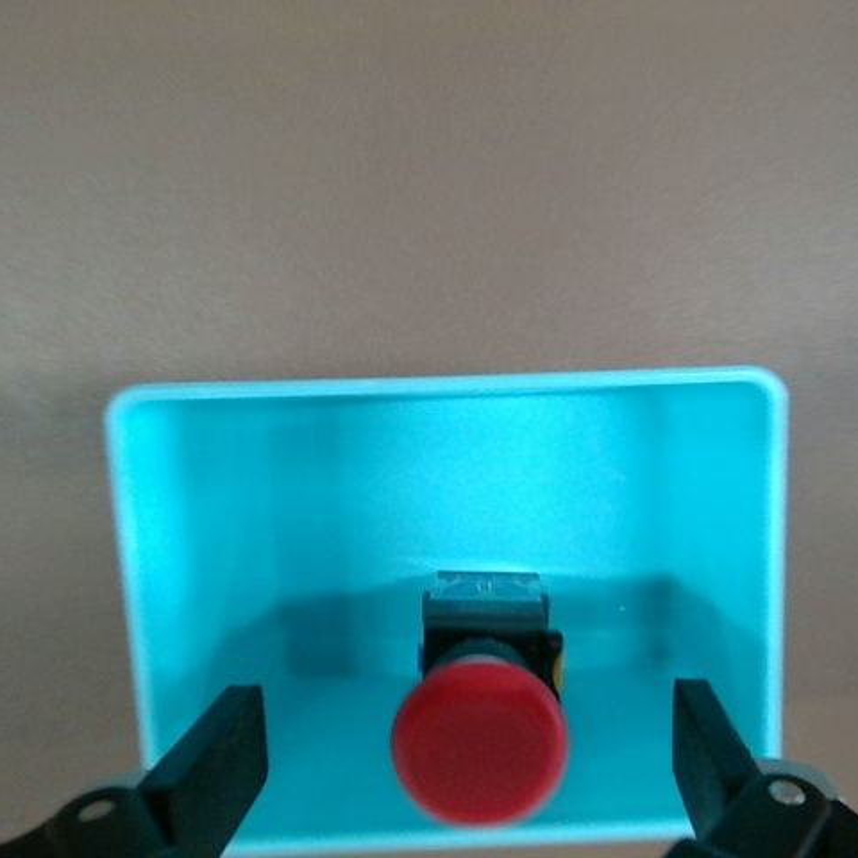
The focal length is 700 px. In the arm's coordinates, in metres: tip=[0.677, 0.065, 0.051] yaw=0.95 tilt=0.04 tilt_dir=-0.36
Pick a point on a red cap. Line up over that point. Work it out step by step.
Red cap: pixel (481, 728)
Going straight down, the gripper lands at: (473, 698)
Gap right in the picture: about 0.003 m
Gap up in the picture: about 0.003 m
Picture right, in the arm's axes = (cos(yaw), sin(yaw)) = (cos(0.95), sin(0.95)) = (0.582, 0.813)
Picture up, in the arm's axes = (-sin(yaw), cos(yaw)) = (-0.813, 0.582)
Move = gap right * picture right + gap up * picture up = 0.003 * (0.582, 0.813) + 0.003 * (-0.813, 0.582) = (-0.001, 0.004) m
Target = tip + move = (0.677, 0.065) + (-0.001, 0.004) = (0.676, 0.069) m
Length of the move = sqrt((-0.001)^2 + 0.004^2) = 0.004 m
Lined up to begin with (within 0.02 m)? 0.004 < 0.02, so yes
